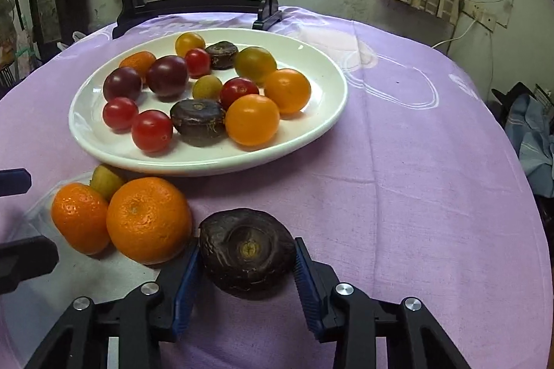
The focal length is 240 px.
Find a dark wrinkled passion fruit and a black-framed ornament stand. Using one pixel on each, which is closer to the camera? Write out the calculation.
Dark wrinkled passion fruit: at (247, 250), depth ≈ 10.5 cm
Black-framed ornament stand: at (138, 10), depth ≈ 42.7 cm
Compare the depths: 10.5 < 42.7
Answer: dark wrinkled passion fruit
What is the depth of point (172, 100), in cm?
20.7
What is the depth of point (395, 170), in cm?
16.2
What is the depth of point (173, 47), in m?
0.27
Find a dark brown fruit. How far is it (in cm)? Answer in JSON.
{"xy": [222, 52], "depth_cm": 23.5}
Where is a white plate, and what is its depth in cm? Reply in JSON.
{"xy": [289, 58], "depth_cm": 25.0}
